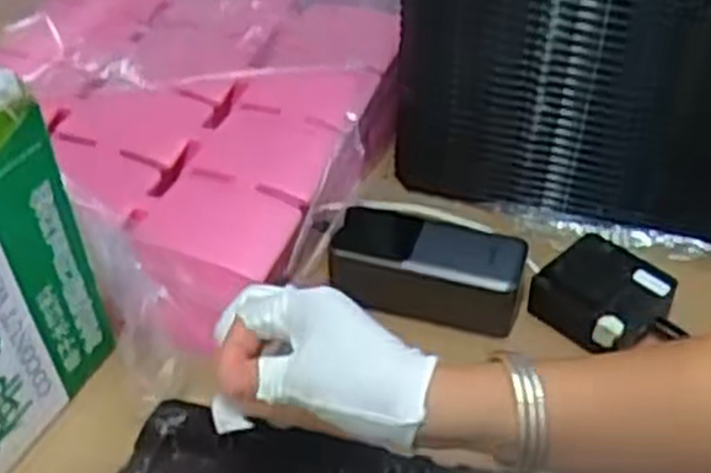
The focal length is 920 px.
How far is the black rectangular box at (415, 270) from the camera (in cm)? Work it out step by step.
Endpoints: (327, 248), (522, 289)
Actual span ≈ 13.9 cm
Span in the image = √((522 - 327)² + (289 - 248)²) = 199 px
Distance from the camera = focal length · actual span / span in the image = 920 · 13.9 / 199 = 64.3 cm
